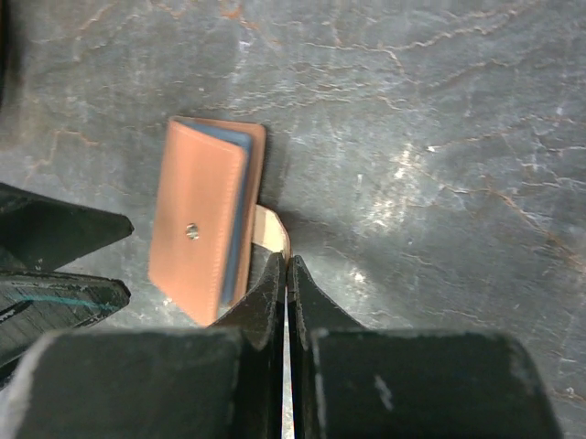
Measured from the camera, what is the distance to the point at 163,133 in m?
0.239

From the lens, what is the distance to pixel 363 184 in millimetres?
158

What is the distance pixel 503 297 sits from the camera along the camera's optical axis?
0.131 m

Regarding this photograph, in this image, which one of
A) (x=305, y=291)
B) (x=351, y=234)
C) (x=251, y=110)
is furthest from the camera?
(x=251, y=110)

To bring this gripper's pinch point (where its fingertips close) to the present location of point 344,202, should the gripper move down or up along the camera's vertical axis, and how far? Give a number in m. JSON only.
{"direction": "up", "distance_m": 0.026}

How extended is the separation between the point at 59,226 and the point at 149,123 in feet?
0.290

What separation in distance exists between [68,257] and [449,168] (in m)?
0.221

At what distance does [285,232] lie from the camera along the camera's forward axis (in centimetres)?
18.0

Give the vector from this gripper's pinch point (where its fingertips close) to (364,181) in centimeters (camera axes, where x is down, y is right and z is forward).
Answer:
(-3.5, 3.4, 0.9)

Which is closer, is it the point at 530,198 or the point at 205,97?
the point at 530,198

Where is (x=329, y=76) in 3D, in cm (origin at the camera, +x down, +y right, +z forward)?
(-6.6, 1.7, 16.3)

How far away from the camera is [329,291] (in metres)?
0.174

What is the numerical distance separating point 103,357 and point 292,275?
0.088 meters

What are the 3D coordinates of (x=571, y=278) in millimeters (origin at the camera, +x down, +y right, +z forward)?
(19, 93, 118)

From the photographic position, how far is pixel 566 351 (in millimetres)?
121

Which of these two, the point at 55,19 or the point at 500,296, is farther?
the point at 55,19

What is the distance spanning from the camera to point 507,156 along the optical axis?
0.412 ft

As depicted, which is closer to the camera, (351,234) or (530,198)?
(530,198)

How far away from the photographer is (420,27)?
0.454 feet

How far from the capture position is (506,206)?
127mm

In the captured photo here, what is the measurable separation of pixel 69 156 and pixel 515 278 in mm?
353

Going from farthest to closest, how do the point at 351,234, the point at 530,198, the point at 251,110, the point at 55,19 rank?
the point at 55,19
the point at 251,110
the point at 351,234
the point at 530,198

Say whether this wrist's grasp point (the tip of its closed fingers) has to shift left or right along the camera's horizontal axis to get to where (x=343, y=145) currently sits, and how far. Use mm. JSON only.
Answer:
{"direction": "right", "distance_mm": 26}

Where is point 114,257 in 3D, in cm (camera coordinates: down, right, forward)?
(3.0, -14.5, 29.2)

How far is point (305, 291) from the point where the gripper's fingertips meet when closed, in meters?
0.048

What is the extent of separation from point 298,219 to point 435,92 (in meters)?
0.083

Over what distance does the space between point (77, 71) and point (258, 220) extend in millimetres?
234
